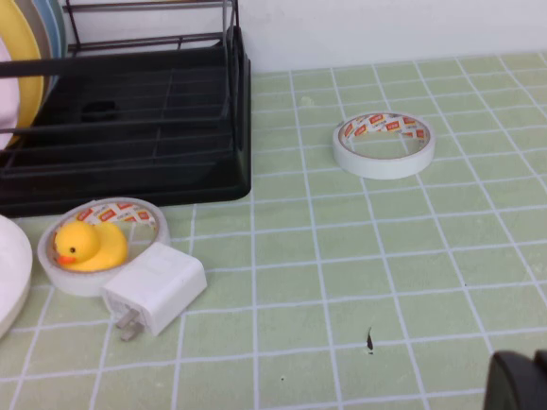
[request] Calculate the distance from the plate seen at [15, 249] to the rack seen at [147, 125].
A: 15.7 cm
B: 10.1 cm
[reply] A
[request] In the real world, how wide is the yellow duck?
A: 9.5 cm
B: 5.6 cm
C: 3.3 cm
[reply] C
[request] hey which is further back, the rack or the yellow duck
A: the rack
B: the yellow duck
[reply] A
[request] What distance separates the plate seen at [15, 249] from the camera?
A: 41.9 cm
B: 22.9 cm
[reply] A
